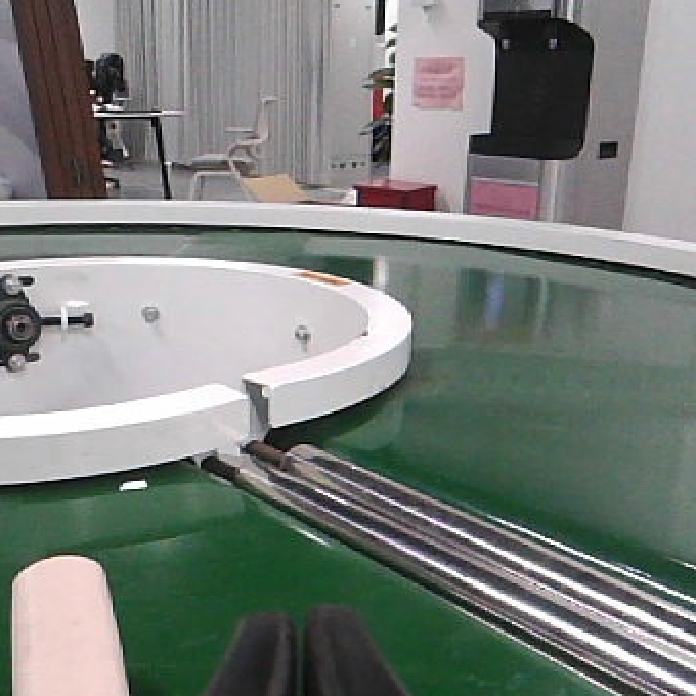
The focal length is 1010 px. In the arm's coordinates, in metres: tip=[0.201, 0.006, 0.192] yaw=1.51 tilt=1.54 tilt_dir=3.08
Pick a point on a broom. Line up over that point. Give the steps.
Broom: at (72, 690)
Where the gripper would land: below the image
Offset right in the image ≈ -0.066 m
Offset up in the image ≈ 0.176 m
Image right, in the arm's axes = (cos(yaw), sin(yaw)) = (cos(1.51), sin(1.51)) = (0.061, 0.998)
Image up, in the arm's axes = (-sin(yaw), cos(yaw)) = (-0.998, 0.061)
Move = offset right × image right + offset up × image up = -0.066 × (0.061, 0.998) + 0.176 × (-0.998, 0.061) = (-0.180, -0.055) m
Goal = tip + move = (0.201, 0.006) + (-0.180, -0.055) = (0.021, -0.049) m
Distance to move = √((-0.180)² + (-0.055)²) = 0.188 m
Lined up to begin with (within 0.02 m)? 0.188 ≥ 0.02, so no
